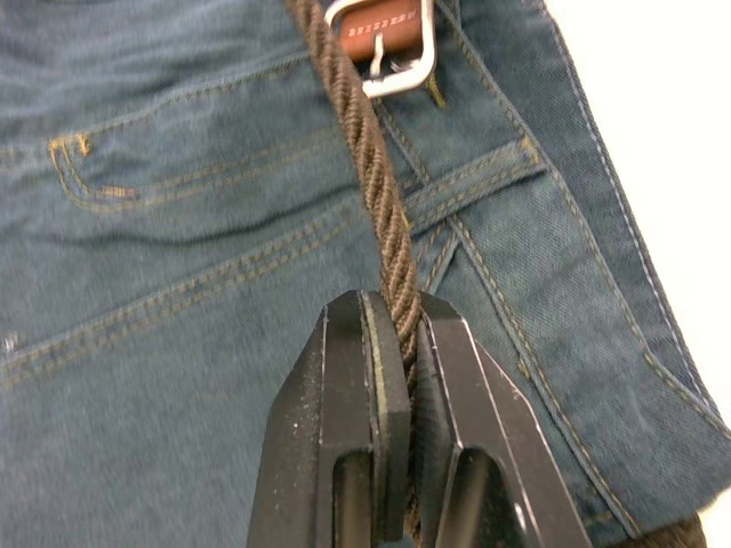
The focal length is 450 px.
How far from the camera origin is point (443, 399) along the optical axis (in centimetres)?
6.4

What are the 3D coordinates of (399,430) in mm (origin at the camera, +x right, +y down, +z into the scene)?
(5, 22, 61)

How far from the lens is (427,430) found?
0.214 ft

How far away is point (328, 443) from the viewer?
5.7cm

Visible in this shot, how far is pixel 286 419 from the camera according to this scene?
0.061 meters

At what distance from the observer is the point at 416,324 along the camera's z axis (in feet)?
0.246

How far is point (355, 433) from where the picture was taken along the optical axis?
0.057 m

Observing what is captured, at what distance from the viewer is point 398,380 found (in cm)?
6.4

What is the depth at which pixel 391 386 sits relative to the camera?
63 millimetres

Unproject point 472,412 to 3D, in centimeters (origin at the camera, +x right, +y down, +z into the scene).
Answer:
(1.5, 1.9, 6.1)

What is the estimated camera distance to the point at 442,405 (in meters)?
0.063

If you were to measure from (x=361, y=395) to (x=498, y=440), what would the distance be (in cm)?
1.9

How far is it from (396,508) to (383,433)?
0.59 inches

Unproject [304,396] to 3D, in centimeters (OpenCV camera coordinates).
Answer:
(-0.8, 1.7, 6.3)
